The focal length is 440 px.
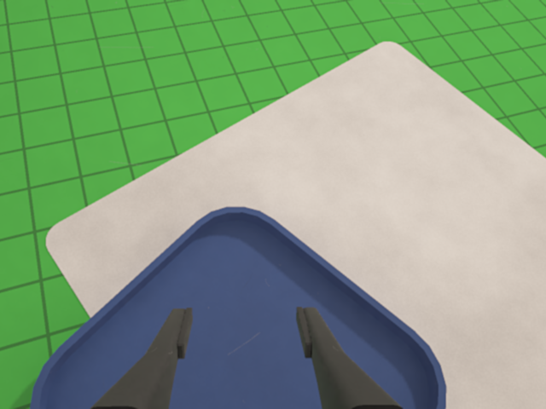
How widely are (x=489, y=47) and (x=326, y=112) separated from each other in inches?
5.81

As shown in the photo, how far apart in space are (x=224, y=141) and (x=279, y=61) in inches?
3.08

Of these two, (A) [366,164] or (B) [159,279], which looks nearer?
(B) [159,279]

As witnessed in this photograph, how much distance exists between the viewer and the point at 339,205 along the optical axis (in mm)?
244

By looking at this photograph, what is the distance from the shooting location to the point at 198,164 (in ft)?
0.801

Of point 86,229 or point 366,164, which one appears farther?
point 366,164

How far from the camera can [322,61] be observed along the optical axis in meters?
0.301

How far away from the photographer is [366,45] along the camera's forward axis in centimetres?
31.5

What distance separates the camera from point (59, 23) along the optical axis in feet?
0.935

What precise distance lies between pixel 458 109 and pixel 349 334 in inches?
6.84

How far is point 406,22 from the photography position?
0.335 metres

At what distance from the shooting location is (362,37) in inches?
12.56

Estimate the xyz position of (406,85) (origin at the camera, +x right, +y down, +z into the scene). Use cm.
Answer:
(8.9, -7.9, 30.0)

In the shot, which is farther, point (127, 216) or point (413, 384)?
point (127, 216)

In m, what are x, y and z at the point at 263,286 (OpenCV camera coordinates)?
(-0.005, 0.040, 0.211)

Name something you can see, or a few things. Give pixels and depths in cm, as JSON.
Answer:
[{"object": "tray", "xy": [241, 325], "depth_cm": 20.0}]

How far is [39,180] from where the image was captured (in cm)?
22.5

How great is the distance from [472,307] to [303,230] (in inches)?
3.59
